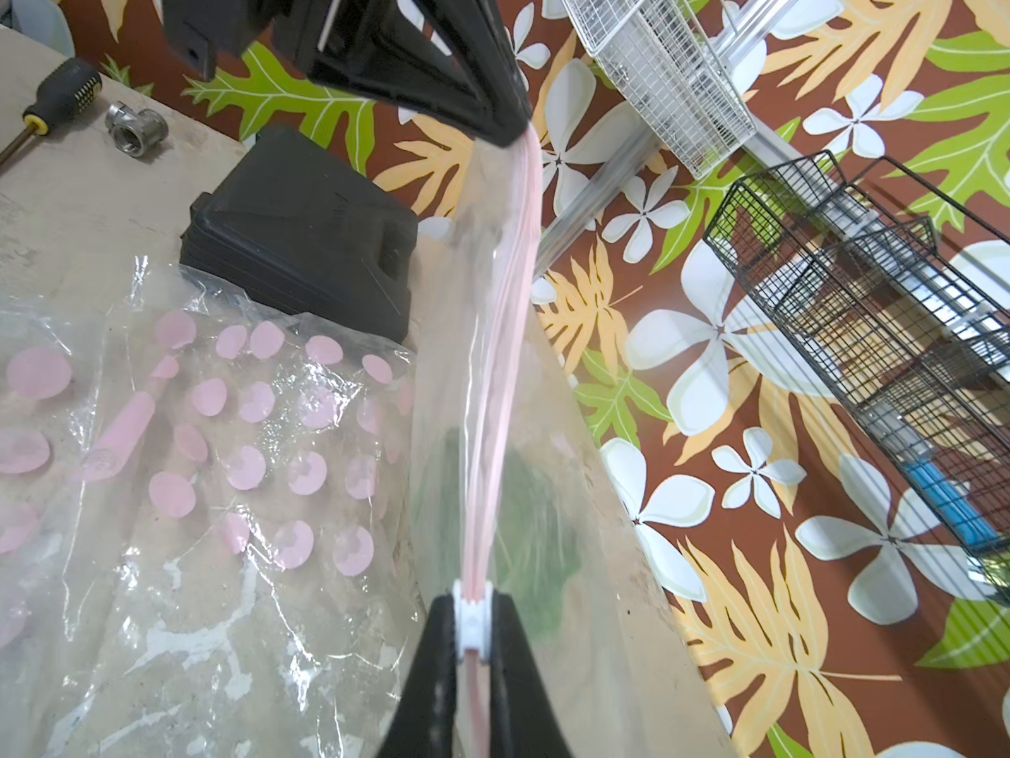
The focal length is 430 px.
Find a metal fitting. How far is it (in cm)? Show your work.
Pixel: (134, 127)
Edges: (126, 153), (142, 110)
Span in the image = sqrt((142 - 126)^2 + (153 - 110)^2) = 46 px
True span ≈ 4.0 cm
Depth = focal length * true span / span in the image = 430 * 4.0 / 46 = 37.4 cm
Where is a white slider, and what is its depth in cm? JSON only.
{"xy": [472, 614], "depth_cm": 9.1}
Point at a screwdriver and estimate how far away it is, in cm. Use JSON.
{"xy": [30, 121], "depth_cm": 33.3}
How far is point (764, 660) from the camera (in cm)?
47.8
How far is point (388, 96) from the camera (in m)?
0.154
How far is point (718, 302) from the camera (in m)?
0.584
